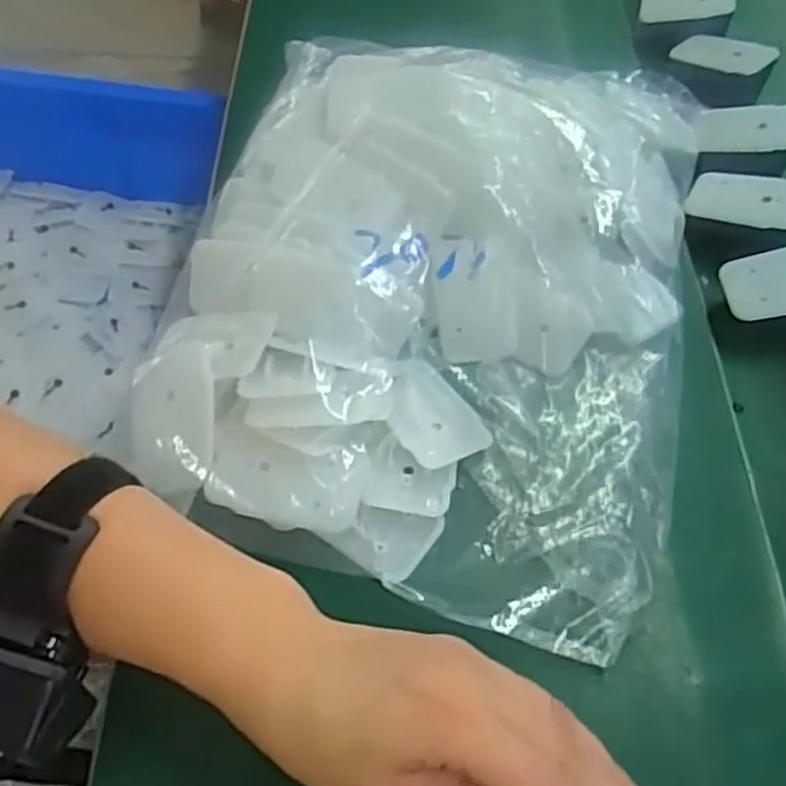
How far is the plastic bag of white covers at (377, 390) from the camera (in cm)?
40.9
